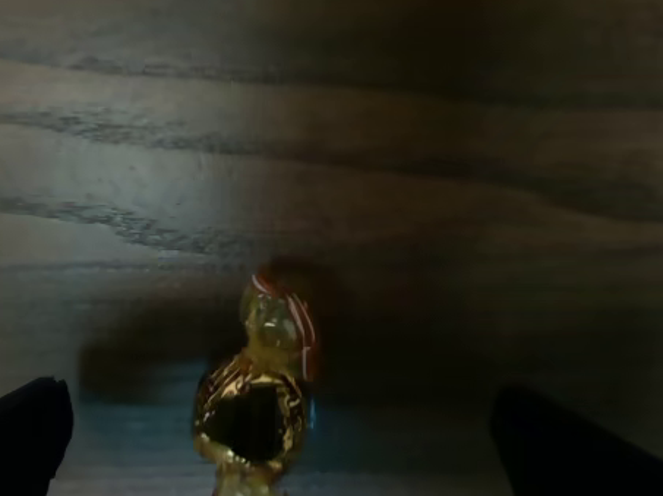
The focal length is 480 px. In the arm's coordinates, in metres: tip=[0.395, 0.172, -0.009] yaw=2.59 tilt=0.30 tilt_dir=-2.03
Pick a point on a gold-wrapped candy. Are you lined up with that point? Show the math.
Gold-wrapped candy: pixel (256, 388)
Where the gripper would land: (288, 384)
Error right in the image ~ -0.006 m
Error up in the image ~ 0.004 m
Image right, in the arm's axes = (cos(yaw), sin(yaw)) = (cos(2.59), sin(2.59)) = (-0.852, 0.524)
Image up, in the arm's axes = (-sin(yaw), cos(yaw)) = (-0.524, -0.852)
Move = error right * image right + error up * image up = -0.006 * (-0.852, 0.524) + 0.004 * (-0.524, -0.852) = (0.003, -0.007) m
New position = tip + move = (0.395, 0.172) + (0.003, -0.007) = (0.398, 0.165) m
Distance to move = sqrt(0.003**2 + (-0.007)**2) = 0.008 m
Lined up (within 0.02 m)? 0.008 < 0.02, so yes
